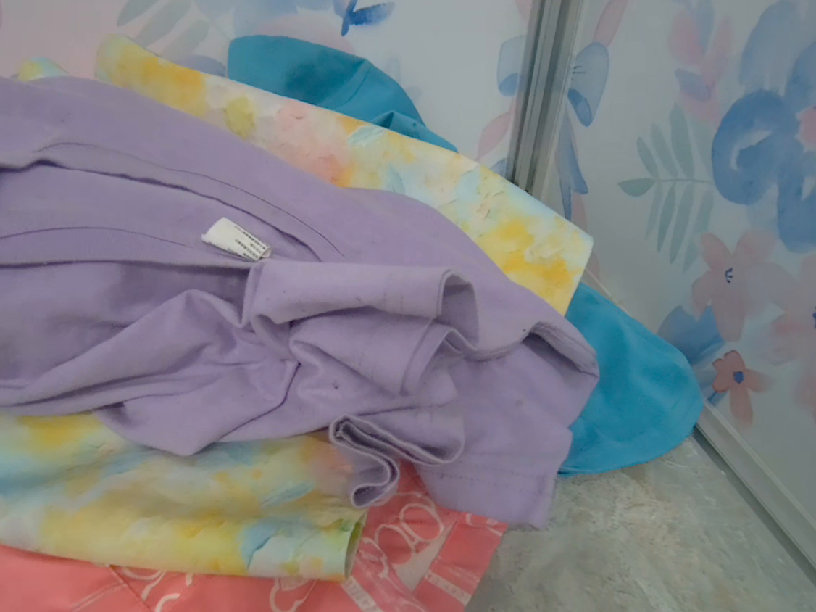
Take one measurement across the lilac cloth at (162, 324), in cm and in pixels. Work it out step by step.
True span: about 17.0 cm
Edge pixels: (133, 439), (213, 126)
Span in the image = sqrt((213 - 133)^2 + (439 - 126)^2) = 323 px
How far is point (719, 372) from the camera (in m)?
0.36
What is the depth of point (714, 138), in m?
0.33
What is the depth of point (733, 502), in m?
0.26
